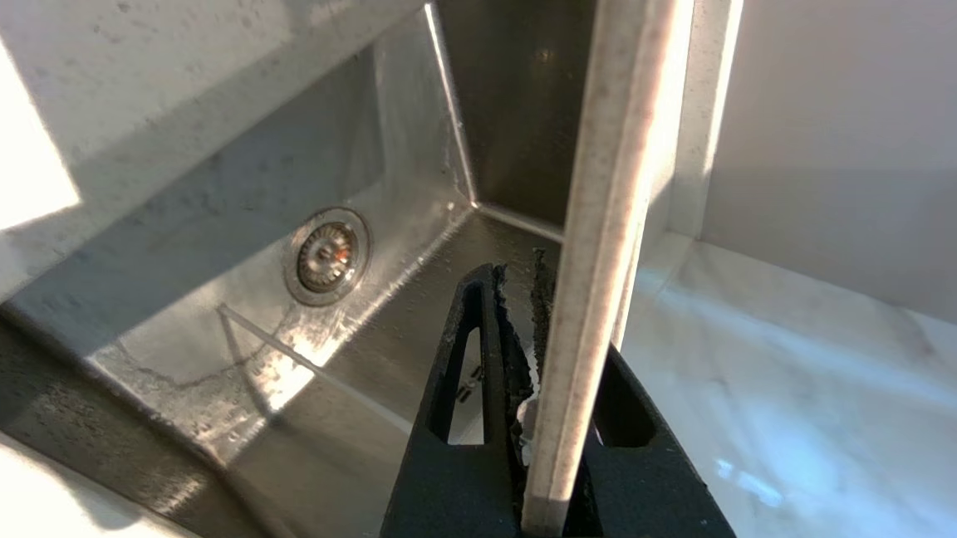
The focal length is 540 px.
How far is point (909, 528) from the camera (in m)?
0.523
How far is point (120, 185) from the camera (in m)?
0.205
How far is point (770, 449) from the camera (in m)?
0.593
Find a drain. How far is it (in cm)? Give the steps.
Location: (327, 254)
Opposite edges: (291, 293), (362, 222)
Apparent size = √((362 − 291)² + (293 − 222)²) = 100 px
True size ≈ 11.3 cm
Distance from the camera = focal length × true size / apparent size = 540 × 11.3 / 100 = 61.0 cm
